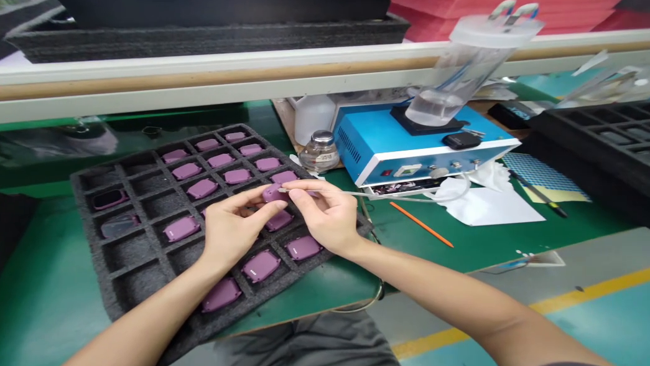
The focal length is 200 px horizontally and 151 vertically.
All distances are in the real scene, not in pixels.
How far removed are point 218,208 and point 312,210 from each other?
112 millimetres

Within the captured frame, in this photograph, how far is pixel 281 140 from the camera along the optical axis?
520 millimetres

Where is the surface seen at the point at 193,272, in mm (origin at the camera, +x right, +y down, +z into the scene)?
(-144, 129, 198)

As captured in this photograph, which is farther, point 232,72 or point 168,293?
point 232,72

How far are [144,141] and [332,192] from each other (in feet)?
2.916

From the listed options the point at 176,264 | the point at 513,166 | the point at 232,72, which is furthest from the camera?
the point at 513,166

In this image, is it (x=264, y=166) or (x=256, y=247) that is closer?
(x=256, y=247)

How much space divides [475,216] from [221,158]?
1.668 feet

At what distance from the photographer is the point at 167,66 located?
0.662 ft

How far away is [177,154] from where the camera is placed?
38.2 cm

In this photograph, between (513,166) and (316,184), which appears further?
(513,166)

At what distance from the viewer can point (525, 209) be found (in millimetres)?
446

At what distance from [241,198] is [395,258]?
0.220m

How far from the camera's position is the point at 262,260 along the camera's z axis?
0.902ft

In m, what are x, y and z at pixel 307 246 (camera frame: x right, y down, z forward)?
(-0.028, 0.125, 0.296)

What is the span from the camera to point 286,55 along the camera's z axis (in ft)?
0.778

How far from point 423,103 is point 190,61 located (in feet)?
1.087

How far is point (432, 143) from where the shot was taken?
0.352 m

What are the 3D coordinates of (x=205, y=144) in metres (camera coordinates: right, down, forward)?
(-0.267, -0.116, 0.416)

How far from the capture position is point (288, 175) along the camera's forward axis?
1.258ft

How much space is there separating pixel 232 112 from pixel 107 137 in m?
0.750

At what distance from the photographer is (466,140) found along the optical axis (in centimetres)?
33.7

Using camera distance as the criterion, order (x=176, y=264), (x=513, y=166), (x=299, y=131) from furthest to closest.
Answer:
(x=513, y=166)
(x=299, y=131)
(x=176, y=264)
